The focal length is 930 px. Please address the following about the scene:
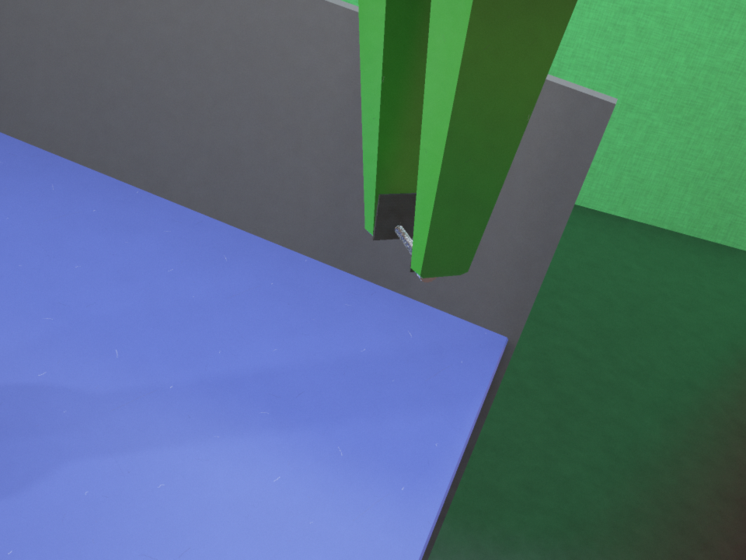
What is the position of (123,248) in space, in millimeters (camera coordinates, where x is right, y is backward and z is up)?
(-251, -940, 32)

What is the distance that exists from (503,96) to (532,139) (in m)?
0.66

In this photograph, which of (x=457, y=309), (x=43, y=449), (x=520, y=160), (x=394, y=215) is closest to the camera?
(x=394, y=215)

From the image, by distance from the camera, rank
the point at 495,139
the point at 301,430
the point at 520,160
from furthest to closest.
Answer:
1. the point at 520,160
2. the point at 301,430
3. the point at 495,139

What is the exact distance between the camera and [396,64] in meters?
0.28

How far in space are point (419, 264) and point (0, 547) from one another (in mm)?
448

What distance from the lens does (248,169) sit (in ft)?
3.29

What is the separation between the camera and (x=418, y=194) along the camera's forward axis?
0.27 meters

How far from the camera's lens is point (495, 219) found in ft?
3.08

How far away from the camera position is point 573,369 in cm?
271.2

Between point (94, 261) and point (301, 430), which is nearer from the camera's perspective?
point (301, 430)

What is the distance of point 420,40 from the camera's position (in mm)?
277

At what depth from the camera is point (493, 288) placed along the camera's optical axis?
970 mm

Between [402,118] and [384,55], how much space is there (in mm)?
21

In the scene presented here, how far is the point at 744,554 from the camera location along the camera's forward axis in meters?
2.21

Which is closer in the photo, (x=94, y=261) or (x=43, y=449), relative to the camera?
(x=43, y=449)

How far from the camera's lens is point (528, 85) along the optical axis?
0.25 meters

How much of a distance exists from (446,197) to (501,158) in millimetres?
19

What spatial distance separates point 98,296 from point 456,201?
65.8cm

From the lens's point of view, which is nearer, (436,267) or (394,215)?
(436,267)

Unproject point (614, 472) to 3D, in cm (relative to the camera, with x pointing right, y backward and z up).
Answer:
(60.6, -234.3, -48.3)

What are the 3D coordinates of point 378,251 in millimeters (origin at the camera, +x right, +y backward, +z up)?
(5, -994, 30)

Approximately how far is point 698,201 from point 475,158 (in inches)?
148.15
